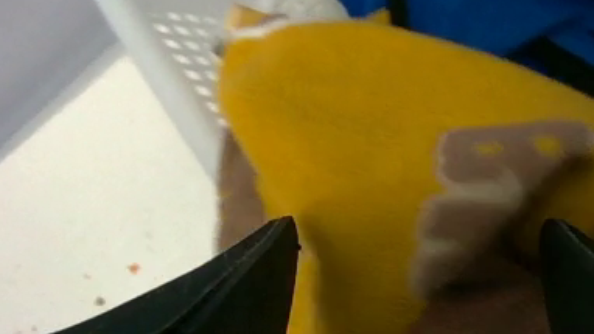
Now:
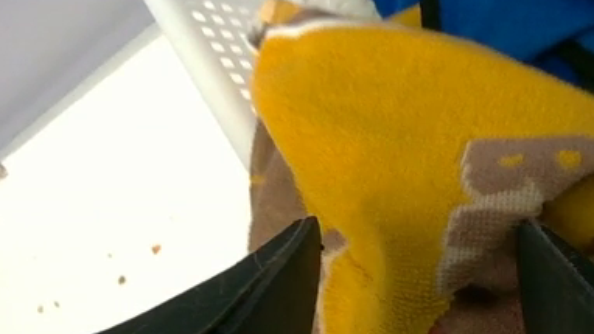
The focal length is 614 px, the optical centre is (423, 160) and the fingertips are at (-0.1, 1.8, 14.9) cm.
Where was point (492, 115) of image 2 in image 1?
[465, 105]
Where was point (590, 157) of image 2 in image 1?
[570, 142]
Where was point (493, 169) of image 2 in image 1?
[468, 159]
